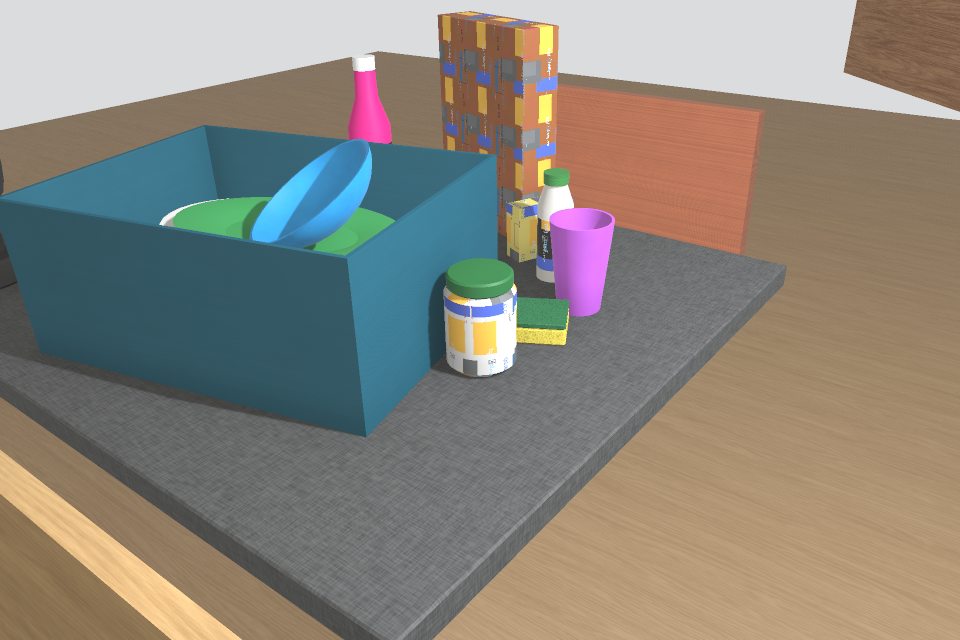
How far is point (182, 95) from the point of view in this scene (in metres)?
5.459

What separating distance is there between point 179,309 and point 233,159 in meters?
0.343

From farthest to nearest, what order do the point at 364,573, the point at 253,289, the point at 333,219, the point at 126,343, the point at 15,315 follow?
1. the point at 15,315
2. the point at 126,343
3. the point at 333,219
4. the point at 253,289
5. the point at 364,573

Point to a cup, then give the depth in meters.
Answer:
(581, 256), 0.845 meters

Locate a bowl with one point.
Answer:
(315, 196)

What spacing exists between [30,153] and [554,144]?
4109 millimetres

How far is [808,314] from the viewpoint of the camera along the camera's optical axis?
2.434 meters

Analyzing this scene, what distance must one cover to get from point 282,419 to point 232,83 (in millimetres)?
5624

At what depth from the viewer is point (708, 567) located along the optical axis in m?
1.527

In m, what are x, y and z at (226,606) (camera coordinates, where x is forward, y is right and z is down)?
(1.467, -0.468, 0.529)

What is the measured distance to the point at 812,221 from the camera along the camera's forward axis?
312.0 cm

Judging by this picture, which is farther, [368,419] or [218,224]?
[218,224]

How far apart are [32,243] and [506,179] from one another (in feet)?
1.848

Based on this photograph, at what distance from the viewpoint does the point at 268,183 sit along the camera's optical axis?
996 millimetres

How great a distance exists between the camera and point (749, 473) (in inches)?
69.77

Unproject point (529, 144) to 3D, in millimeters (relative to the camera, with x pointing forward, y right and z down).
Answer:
(1014, 63, -224)

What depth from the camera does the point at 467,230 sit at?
820 mm

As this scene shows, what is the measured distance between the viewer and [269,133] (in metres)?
0.962

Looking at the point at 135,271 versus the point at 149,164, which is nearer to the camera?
the point at 135,271
